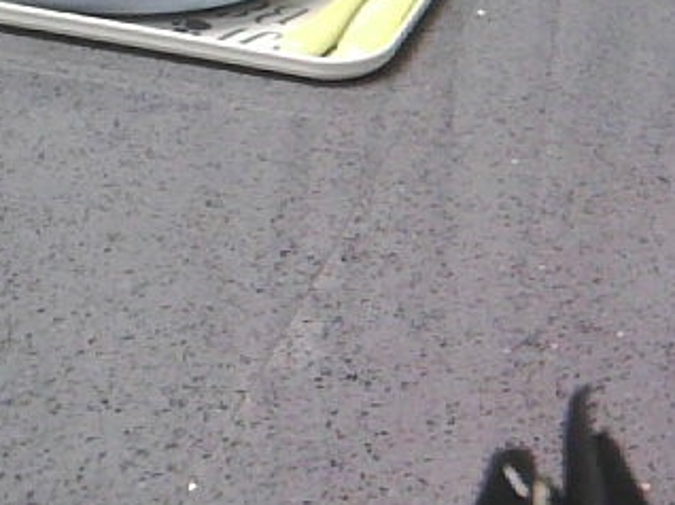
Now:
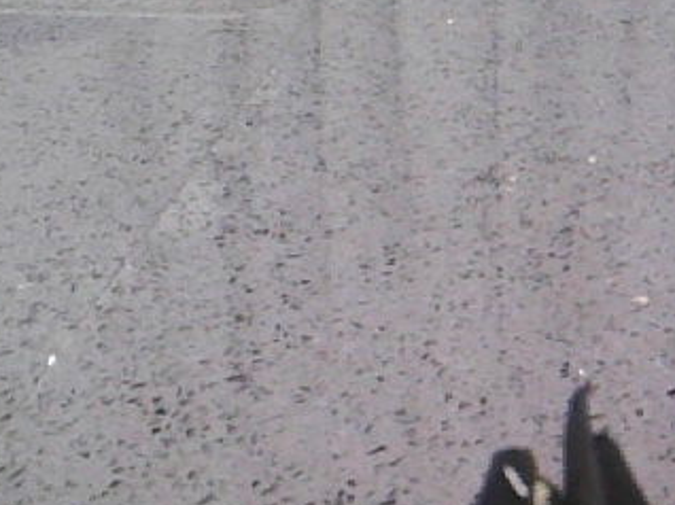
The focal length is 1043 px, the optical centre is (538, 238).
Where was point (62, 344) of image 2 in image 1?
[199, 472]
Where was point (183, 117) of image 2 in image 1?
[290, 246]
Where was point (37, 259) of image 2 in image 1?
[176, 385]
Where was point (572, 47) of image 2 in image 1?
[615, 204]
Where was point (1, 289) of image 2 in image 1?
[150, 411]
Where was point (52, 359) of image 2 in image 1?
[191, 486]
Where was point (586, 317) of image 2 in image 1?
hidden
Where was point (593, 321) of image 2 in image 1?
hidden
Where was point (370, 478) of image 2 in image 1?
out of view
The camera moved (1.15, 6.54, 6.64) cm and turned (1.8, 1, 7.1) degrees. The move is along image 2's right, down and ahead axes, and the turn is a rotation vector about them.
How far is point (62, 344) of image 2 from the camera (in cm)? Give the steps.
Same point in image 1: (199, 472)
Lens distortion: small
With the camera's turn undone = (199, 472) rotated by (-1.8, -1, -7.1) degrees = (210, 550)
Shift in y = 550 − 344 = 206 px
Pixels from centre = 550 − 238 = 312 px
Depth = (focal length × move down − pixels from centre × move ahead) ÷ shift = (1043 × 6.54 − 312 × 6.64) ÷ 206 = (6821.22 − 2071.68) ÷ 206 = 4749.54 ÷ 206 = 23.1 cm
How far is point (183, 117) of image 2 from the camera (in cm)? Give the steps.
Same point in image 1: (290, 246)
Lens distortion: small
With the camera's turn undone = (290, 246) rotated by (-1.8, -1, -7.1) degrees = (275, 311)
Shift in y = 311 − 117 = 194 px
Pixels from centre = 311 − 238 = 73 px
Depth = (focal length × move down − pixels from centre × move ahead) ÷ shift = (1043 × 6.54 − 73 × 6.64) ÷ 194 = (6821.22 − 484.72) ÷ 194 = 6336.5 ÷ 194 = 32.7 cm
